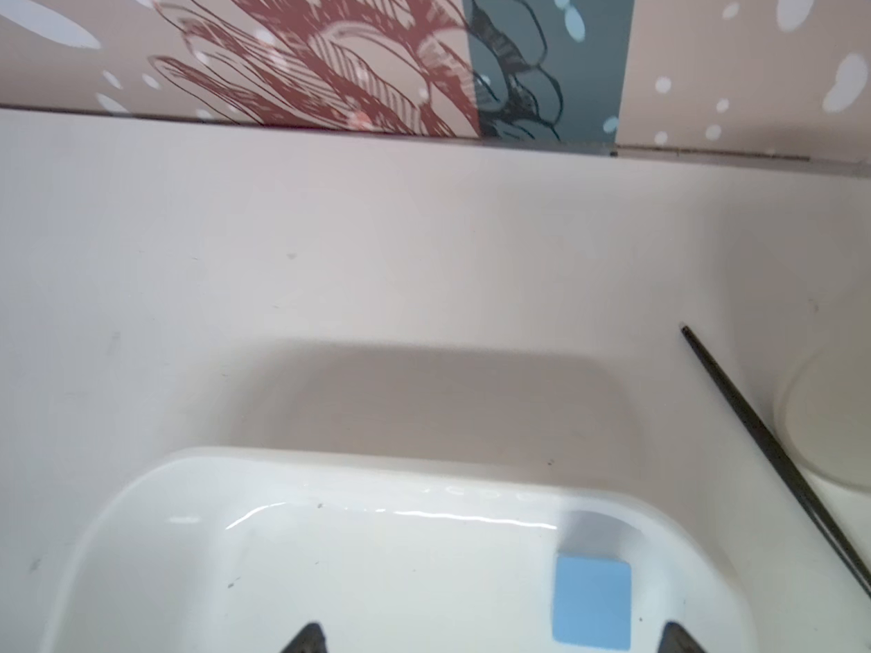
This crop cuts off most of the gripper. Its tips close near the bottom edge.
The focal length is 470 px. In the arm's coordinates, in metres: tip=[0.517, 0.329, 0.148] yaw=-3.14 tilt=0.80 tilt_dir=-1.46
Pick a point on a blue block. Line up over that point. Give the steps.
Blue block: at (591, 589)
Spot straight below the gripper: (525, 597)
Error right in the image ≈ 0.027 m
Error up in the image ≈ 0.005 m
Image right, in the arm's axes = (cos(yaw), sin(yaw)) = (cos(-3.14), sin(-3.14)) = (-1.000, -0.002)
Image up, in the arm's axes = (-sin(yaw), cos(yaw)) = (0.002, -1.000)
Move = error right · image right + error up · image up = 0.027 · (-1.000, -0.002) + 0.005 · (0.002, -1.000) = (-0.027, -0.005) m
Goal = tip + move = (0.517, 0.329) + (-0.027, -0.005) = (0.490, 0.324) m
Length of the move = √((-0.027)² + (-0.005)²) = 0.027 m
Lined up already (within 0.02 m)? 0.027 ≥ 0.02, so no
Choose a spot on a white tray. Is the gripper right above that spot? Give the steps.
White tray: at (244, 543)
Spot straight below the gripper: (525, 597)
Error right in the image ≈ -0.139 m
Error up in the image ≈ 0.020 m
Image right, in the arm's axes = (cos(yaw), sin(yaw)) = (cos(-3.14), sin(-3.14)) = (-1.000, -0.002)
Image up, in the arm's axes = (-sin(yaw), cos(yaw)) = (0.002, -1.000)
Move = error right · image right + error up · image up = -0.139 · (-1.000, -0.002) + 0.020 · (0.002, -1.000) = (0.139, -0.020) m
Goal = tip + move = (0.517, 0.329) + (0.139, -0.020) = (0.656, 0.309) m
Length of the move = √(0.139² + (-0.020)²) = 0.140 m
Lined up (within 0.02 m)? 0.140 ≥ 0.02, so no
